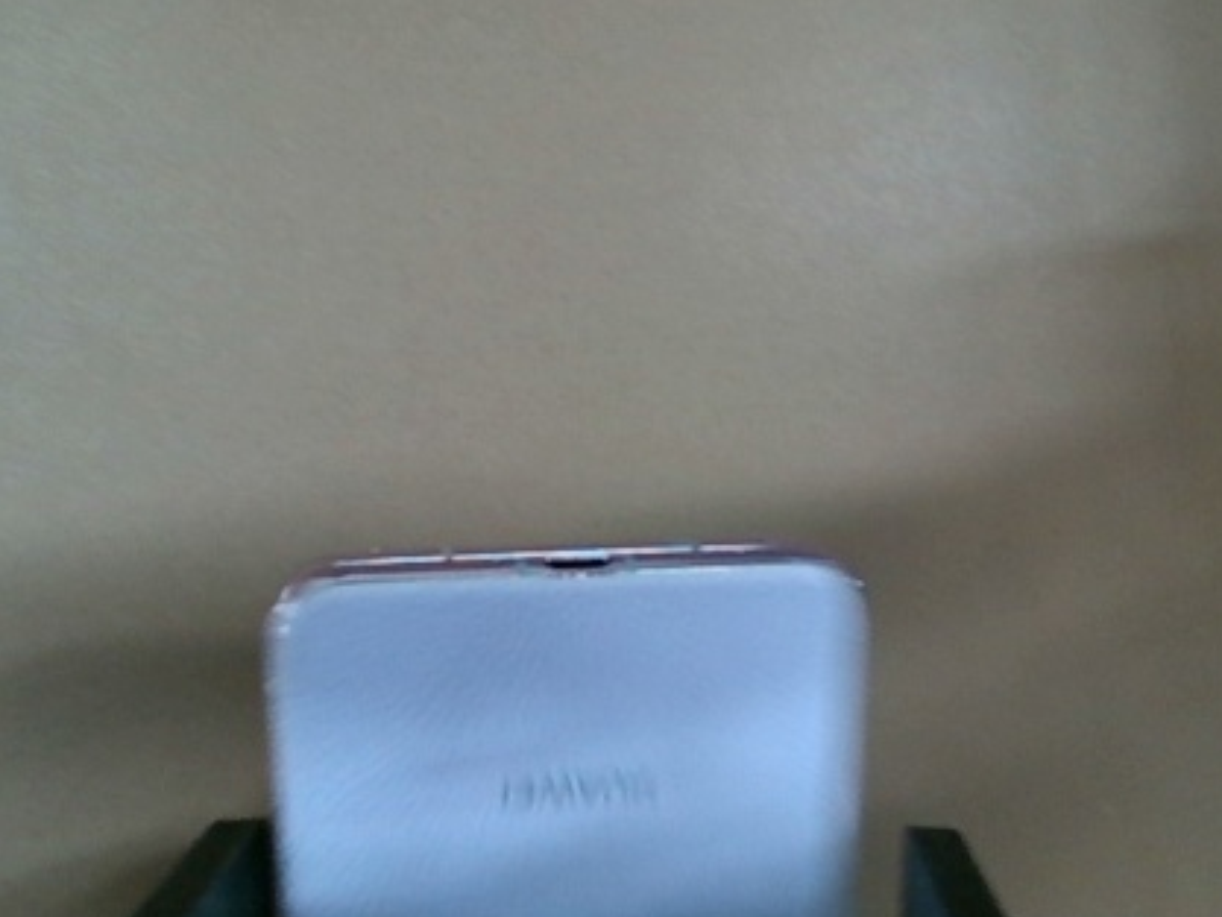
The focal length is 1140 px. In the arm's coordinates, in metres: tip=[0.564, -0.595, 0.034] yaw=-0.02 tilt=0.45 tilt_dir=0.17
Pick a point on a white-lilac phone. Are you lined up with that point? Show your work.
White-lilac phone: pixel (561, 801)
Where the gripper would land: (588, 858)
Offset right in the image ~ -0.012 m
Offset up in the image ~ 0.017 m
Image right, in the arm's axes = (cos(yaw), sin(yaw)) = (cos(-0.02), sin(-0.02)) = (1.000, -0.020)
Image up, in the arm's axes = (-sin(yaw), cos(yaw)) = (0.020, 1.000)
Move = offset right * image right + offset up * image up = -0.012 * (1.000, -0.020) + 0.017 * (0.020, 1.000) = (-0.012, 0.017) m
New position = tip + move = (0.564, -0.595) + (-0.012, 0.017) = (0.552, -0.578) m
Distance to move = sqrt((-0.012)**2 + 0.017**2) = 0.021 m
Lined up (within 0.02 m)? 0.021 >= 0.02, so no
